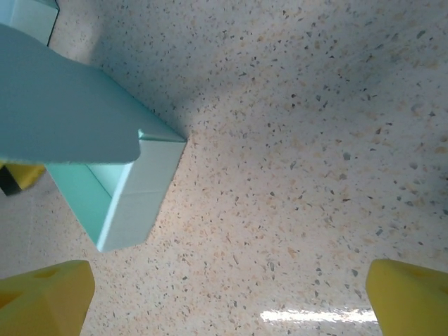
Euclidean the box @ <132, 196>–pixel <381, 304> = 0.161 m
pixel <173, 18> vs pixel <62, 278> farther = pixel <173, 18>
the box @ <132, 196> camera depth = 0.196 m
